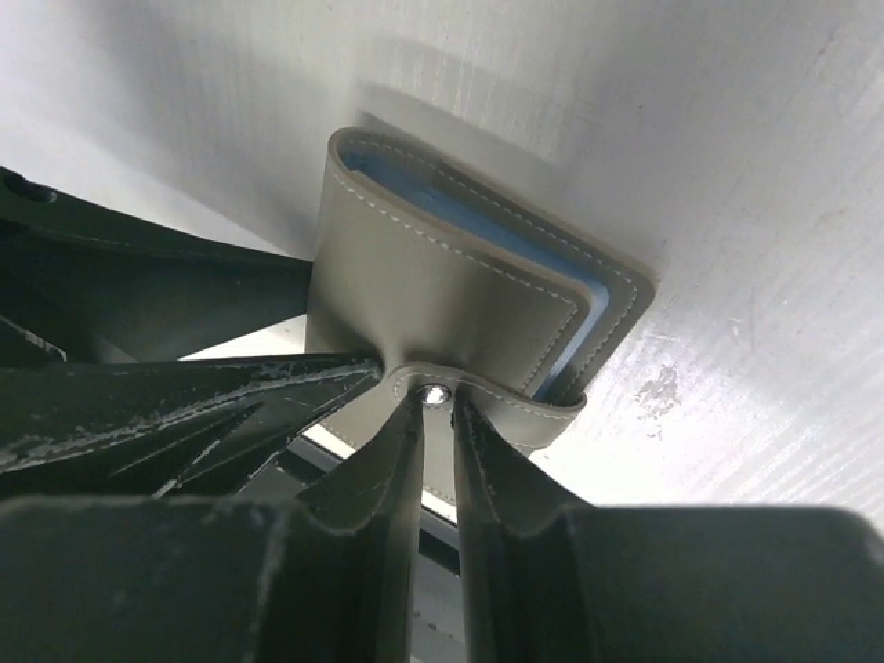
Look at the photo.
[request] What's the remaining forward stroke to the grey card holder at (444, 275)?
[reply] Approximately 0.3 inches.
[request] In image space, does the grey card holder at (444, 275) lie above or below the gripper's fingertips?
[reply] Above.
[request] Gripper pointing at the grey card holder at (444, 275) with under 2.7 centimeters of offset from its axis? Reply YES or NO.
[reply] NO.
